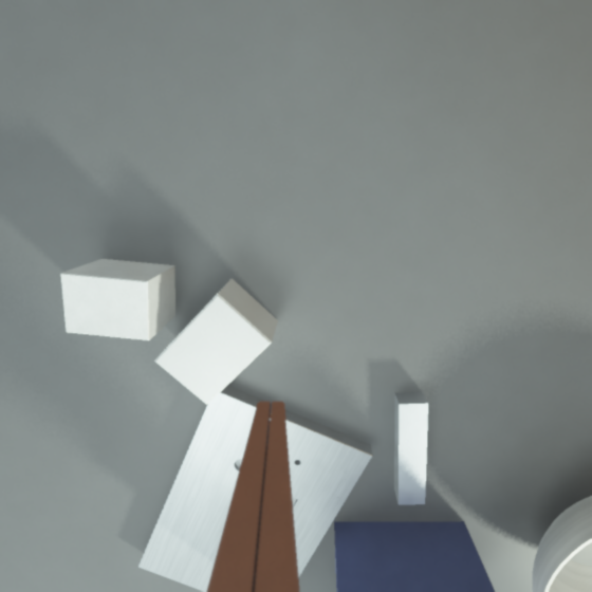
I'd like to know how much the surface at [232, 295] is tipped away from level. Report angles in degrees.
Approximately 90 deg.
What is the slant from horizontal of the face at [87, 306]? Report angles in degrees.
Approximately 0 deg.
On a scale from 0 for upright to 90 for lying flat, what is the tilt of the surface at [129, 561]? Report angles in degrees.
Approximately 90 deg.
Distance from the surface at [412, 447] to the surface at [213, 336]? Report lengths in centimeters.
Approximately 17.1 centimetres.
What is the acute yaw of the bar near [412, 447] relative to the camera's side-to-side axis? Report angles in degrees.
Approximately 86 deg.
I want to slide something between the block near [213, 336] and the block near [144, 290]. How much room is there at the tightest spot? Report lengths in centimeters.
Approximately 1.1 centimetres.
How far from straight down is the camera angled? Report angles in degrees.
Approximately 16 deg.
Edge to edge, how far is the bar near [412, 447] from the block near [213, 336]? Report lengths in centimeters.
Approximately 10.5 centimetres.
